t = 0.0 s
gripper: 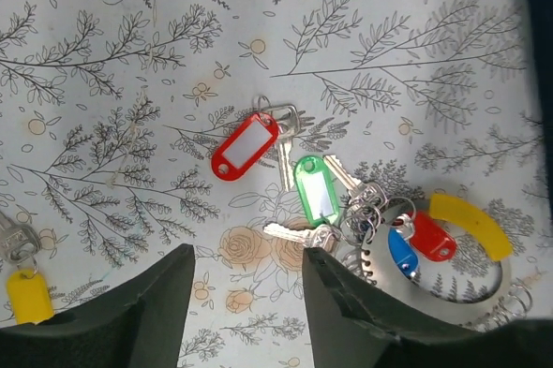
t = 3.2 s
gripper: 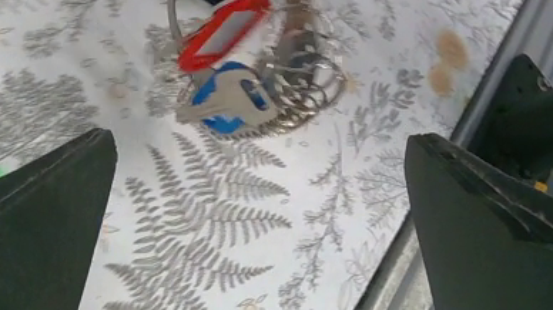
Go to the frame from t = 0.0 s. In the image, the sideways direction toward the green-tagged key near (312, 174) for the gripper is right.
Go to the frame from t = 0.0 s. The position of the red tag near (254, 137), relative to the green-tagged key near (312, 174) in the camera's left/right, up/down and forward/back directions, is 37 mm left, 20 mm up and 12 mm back.
